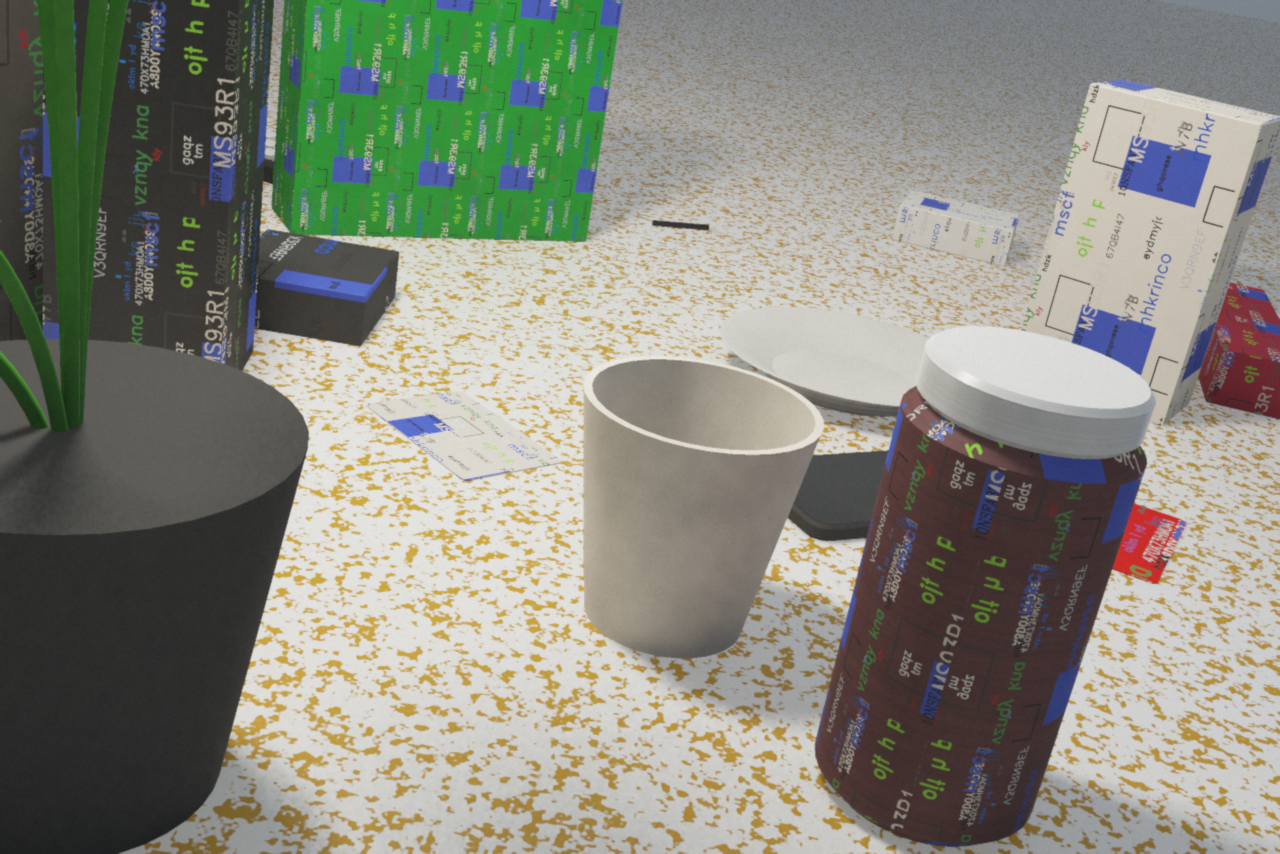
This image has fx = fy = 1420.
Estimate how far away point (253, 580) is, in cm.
36.5
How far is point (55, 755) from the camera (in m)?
0.35
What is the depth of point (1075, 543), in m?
0.39
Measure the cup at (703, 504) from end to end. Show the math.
Real span ≈ 11.2 cm
Opposite edges: (703, 360), (703, 656)
Span in the image = 656 - 360 = 296 px
